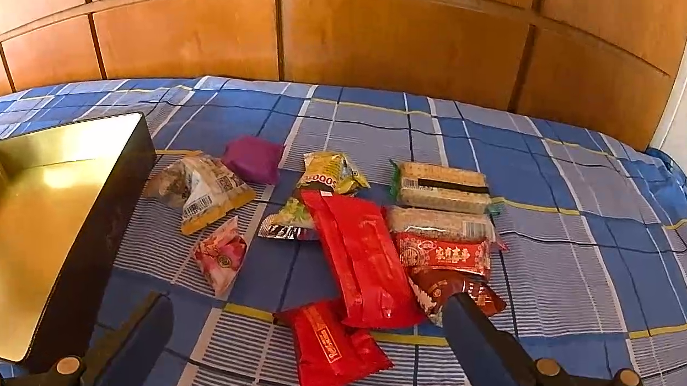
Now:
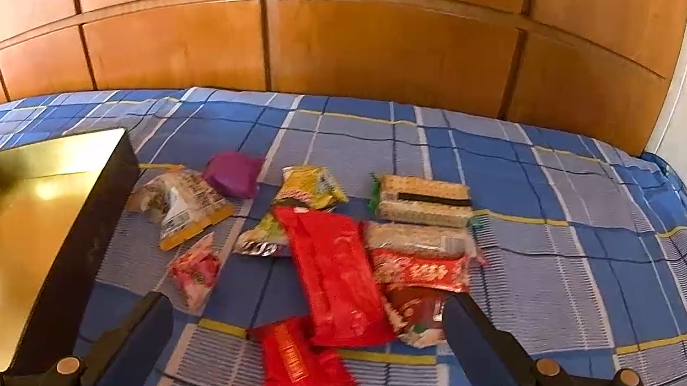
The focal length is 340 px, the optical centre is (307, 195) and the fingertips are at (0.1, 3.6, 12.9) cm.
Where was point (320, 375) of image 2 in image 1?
[354, 357]
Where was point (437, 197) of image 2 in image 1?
[456, 184]
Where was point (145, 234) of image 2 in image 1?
[165, 219]
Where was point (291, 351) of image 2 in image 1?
[324, 332]
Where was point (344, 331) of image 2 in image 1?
[374, 313]
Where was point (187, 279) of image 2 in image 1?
[212, 263]
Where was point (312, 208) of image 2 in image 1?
[336, 192]
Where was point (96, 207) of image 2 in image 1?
[113, 193]
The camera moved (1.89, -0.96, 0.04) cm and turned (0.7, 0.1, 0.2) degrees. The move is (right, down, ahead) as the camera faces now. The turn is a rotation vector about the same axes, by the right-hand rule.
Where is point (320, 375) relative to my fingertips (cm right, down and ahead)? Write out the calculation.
Match in image 1: (354, 357)
Lens distortion: too large to triangulate
Depth ≈ 16.8 cm
Right of the camera ≈ 0.7 cm
Down from the camera ≈ 10.0 cm
From the fingertips = (right, down, depth) - fingertips = (0.7, 10.0, 16.8) - (0.1, 3.6, 12.9) = (0.6, 6.4, 3.9) cm
Between the fingers? no
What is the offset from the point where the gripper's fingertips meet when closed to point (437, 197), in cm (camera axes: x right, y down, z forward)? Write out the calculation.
Match in image 1: (456, 184)
Lens distortion: too large to triangulate
Depth ≈ 30.0 cm
Right of the camera ≈ 12.1 cm
Down from the camera ≈ 0.3 cm
From the fingertips = (right, down, depth) - fingertips = (12.1, 0.3, 30.0) - (0.1, 3.6, 12.9) = (12.0, -3.3, 17.1) cm
Between the fingers? no
